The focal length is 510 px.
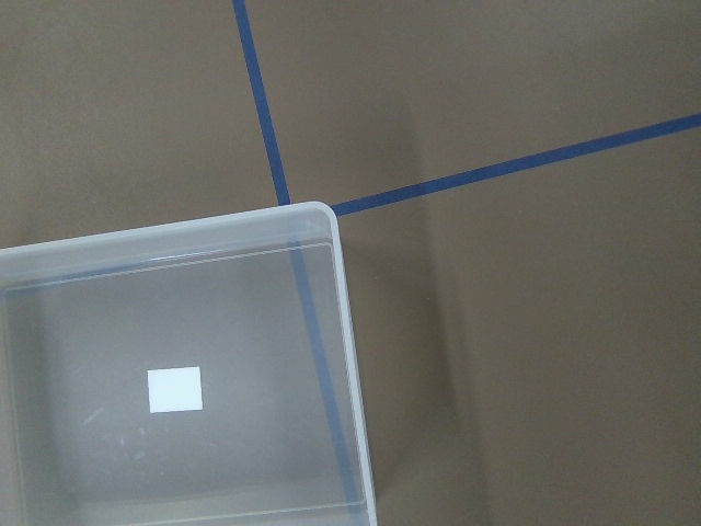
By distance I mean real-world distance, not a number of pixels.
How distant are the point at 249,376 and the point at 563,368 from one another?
0.815ft

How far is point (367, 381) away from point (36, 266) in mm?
285

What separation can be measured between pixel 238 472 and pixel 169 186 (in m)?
0.242

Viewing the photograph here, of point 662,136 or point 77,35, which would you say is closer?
point 662,136

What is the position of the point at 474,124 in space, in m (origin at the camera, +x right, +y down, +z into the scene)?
(0.099, -0.113, 0.408)

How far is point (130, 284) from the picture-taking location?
1.403 feet

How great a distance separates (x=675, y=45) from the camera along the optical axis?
1.300 ft

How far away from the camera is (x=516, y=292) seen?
1.311 feet

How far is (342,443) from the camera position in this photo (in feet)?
1.332

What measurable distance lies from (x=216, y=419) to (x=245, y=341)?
68 millimetres

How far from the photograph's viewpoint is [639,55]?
39.8 centimetres

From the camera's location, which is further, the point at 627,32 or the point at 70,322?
the point at 70,322

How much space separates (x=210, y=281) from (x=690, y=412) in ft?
1.273

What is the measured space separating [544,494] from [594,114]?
0.978 feet

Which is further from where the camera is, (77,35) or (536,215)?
(77,35)

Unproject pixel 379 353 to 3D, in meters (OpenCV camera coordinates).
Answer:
(0.023, 0.070, 0.407)

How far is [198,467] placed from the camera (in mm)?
415

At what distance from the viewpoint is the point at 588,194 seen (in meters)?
0.398

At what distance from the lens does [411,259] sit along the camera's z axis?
0.408m

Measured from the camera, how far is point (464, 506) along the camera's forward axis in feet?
1.299

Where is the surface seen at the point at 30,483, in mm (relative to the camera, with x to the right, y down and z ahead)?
(-271, 184, 428)
